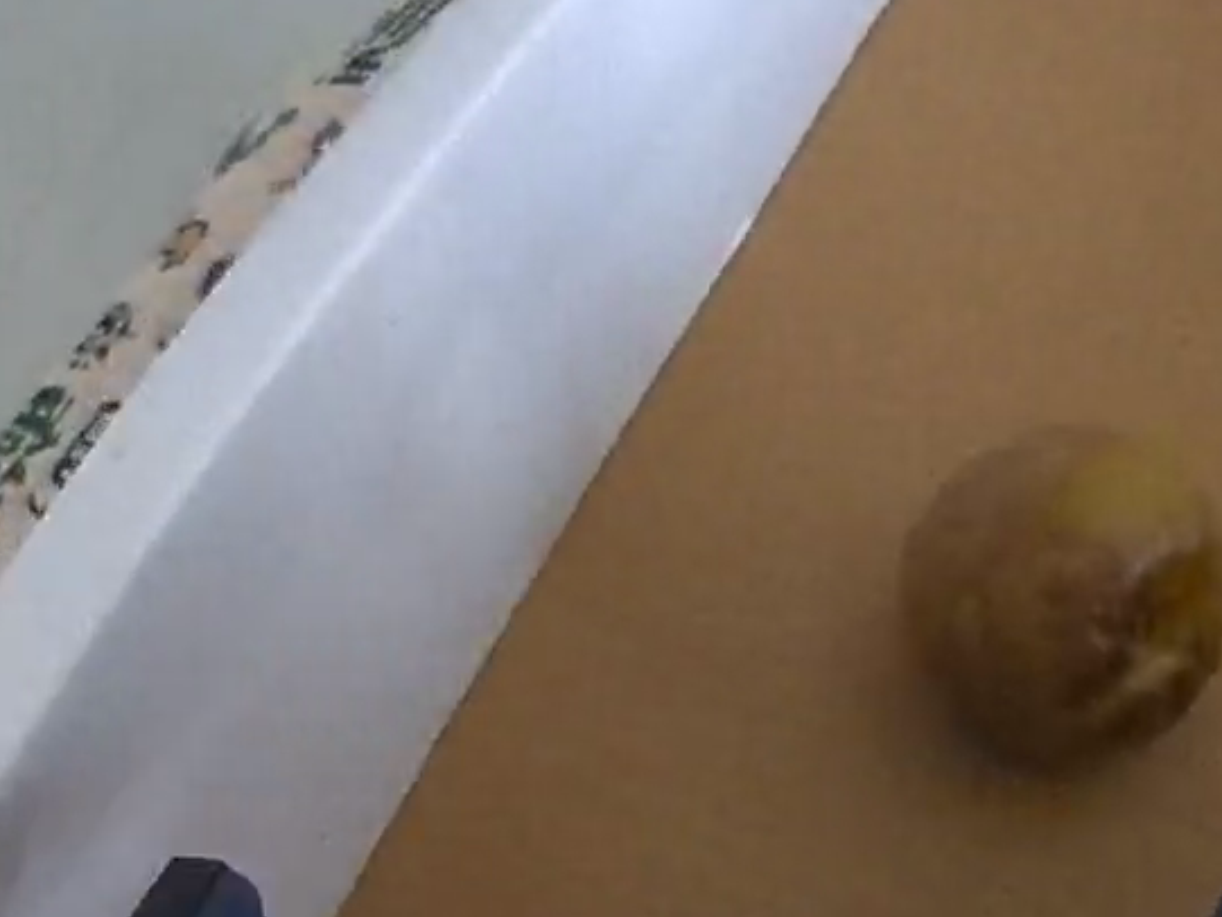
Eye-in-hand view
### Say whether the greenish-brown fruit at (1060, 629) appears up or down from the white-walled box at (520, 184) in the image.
down

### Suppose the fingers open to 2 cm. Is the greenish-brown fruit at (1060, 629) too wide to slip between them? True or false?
true

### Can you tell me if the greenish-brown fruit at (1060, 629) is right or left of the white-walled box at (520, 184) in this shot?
right

